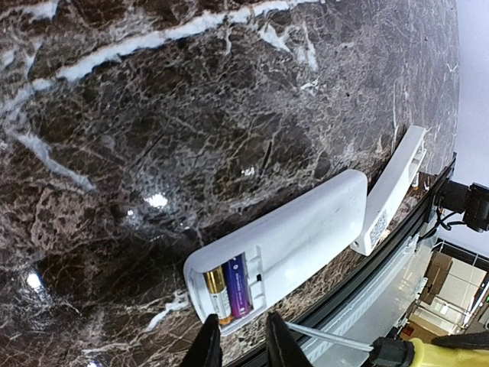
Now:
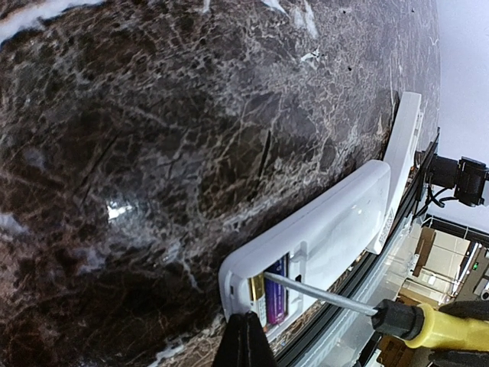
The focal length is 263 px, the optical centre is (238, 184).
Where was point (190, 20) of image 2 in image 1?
[216, 60]
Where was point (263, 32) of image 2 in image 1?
[270, 67]
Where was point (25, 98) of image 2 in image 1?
[106, 104]
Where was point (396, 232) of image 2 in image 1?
[399, 249]
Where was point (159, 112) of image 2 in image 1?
[191, 122]
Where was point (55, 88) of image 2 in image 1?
[126, 100]
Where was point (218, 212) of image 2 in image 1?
[226, 197]
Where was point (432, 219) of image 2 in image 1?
[443, 244]
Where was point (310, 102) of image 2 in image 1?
[307, 121]
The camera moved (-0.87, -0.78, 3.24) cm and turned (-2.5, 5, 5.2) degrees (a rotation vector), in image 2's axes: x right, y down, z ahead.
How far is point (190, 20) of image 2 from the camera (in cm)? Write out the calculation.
Same point in image 1: (216, 60)
Lens distortion: too large to triangulate
Depth by eye ≈ 6.1 cm
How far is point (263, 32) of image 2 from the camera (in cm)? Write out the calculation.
Same point in image 1: (270, 67)
Lens distortion: too large to triangulate
Depth by eye ≈ 8.0 cm
